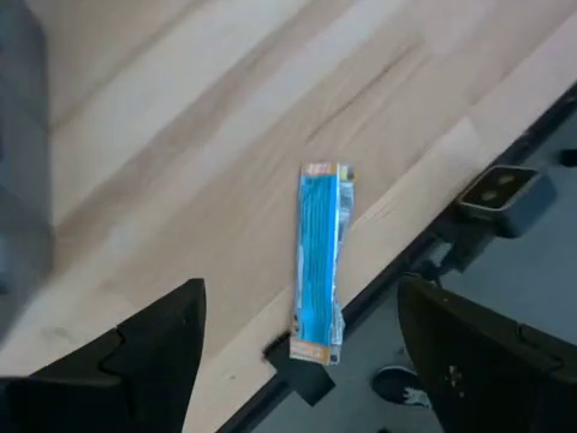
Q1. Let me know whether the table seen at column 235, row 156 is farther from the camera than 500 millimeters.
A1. No.

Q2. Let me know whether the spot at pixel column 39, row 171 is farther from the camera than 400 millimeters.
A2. No.

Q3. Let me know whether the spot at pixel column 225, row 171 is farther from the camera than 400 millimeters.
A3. No.

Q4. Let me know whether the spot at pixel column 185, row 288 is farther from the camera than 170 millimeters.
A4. No.

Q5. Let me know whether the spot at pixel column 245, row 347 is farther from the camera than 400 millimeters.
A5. No.

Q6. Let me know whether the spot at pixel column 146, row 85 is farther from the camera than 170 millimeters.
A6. Yes.

